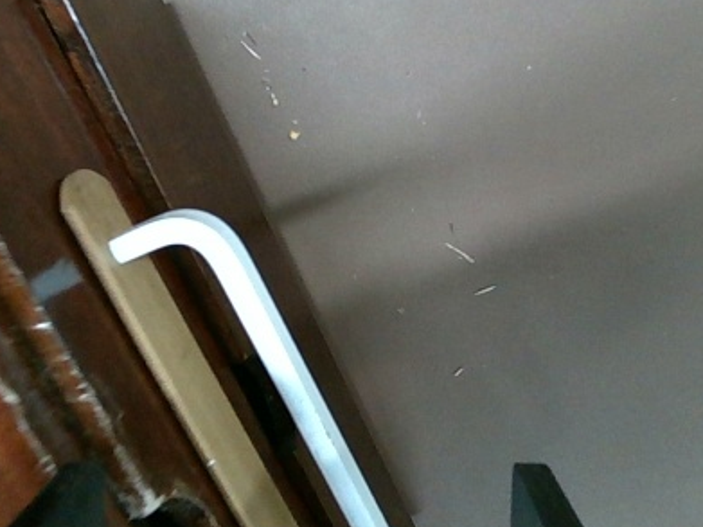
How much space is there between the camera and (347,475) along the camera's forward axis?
0.693 ft

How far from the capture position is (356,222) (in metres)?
0.346

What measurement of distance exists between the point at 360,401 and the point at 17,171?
0.247 meters

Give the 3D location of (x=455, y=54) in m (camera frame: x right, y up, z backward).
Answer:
(0.048, 0.097, -0.317)

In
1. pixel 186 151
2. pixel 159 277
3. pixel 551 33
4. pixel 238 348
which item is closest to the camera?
pixel 159 277

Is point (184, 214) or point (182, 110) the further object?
point (182, 110)

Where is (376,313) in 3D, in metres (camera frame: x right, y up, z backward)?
(0.013, -0.025, -0.361)

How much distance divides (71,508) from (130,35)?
0.180 m

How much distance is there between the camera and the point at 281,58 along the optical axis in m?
0.323

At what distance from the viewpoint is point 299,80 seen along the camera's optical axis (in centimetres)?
32.5

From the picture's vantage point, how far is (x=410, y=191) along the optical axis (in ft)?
1.115

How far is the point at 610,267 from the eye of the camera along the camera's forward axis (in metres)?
0.346

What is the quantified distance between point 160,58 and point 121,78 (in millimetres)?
49

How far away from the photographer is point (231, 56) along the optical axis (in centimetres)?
32.4

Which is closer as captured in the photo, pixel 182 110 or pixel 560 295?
pixel 182 110

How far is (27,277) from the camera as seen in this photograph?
0.156 meters

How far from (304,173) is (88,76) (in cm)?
13.6

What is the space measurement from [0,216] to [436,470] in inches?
11.51

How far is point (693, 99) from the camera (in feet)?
1.041

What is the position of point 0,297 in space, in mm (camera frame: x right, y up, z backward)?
(-77, -7, -153)

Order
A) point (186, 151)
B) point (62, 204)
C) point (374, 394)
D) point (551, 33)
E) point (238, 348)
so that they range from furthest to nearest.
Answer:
point (374, 394) > point (551, 33) > point (186, 151) > point (238, 348) > point (62, 204)

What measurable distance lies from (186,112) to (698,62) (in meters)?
0.231

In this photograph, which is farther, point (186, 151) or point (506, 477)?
point (506, 477)
